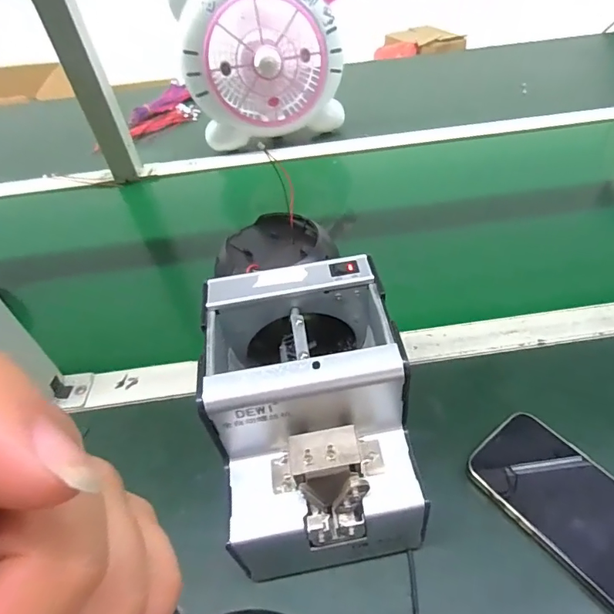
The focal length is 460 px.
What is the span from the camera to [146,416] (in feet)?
1.474

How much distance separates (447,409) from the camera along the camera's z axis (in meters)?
0.410

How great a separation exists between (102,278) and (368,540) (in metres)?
0.573

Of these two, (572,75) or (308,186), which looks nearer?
(308,186)

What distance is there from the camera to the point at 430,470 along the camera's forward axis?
37.6 centimetres

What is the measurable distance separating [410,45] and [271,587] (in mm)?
1971

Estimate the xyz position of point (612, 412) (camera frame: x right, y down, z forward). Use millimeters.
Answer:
(275, 95, 400)

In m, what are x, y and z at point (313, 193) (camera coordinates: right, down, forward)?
(0.015, -0.214, 0.880)

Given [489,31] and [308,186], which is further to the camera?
[489,31]

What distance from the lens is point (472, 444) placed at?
1.262ft

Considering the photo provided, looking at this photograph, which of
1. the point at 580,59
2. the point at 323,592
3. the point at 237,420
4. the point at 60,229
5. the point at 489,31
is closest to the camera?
the point at 237,420

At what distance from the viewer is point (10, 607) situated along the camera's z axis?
73 mm

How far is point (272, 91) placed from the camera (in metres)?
0.777

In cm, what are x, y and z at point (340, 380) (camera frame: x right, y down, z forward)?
(2.1, 4.4, 27.8)

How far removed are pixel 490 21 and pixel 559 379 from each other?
2.173 meters

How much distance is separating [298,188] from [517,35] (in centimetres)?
179.2

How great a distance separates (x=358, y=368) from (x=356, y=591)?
17.0 centimetres

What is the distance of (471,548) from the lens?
332mm

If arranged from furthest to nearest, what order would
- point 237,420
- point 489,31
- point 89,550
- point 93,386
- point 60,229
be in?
point 489,31
point 60,229
point 93,386
point 237,420
point 89,550

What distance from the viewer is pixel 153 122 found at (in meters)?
0.938

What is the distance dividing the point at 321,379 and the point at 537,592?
0.213 m

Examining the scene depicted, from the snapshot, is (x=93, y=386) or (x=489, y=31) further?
(x=489, y=31)

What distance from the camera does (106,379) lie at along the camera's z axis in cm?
48.7
